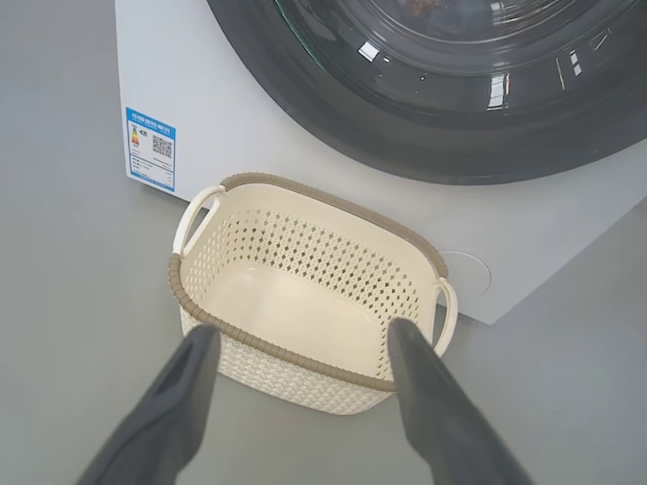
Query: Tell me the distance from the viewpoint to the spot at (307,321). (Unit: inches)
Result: 20.9 inches
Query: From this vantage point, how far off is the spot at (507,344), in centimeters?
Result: 61.1 centimeters
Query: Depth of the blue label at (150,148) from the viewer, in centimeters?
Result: 51.4 centimeters
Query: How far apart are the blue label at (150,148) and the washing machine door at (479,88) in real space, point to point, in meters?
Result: 0.375 meters
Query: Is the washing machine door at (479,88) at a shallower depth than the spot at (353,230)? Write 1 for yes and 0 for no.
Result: 1
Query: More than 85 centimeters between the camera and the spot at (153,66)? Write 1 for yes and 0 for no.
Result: 0
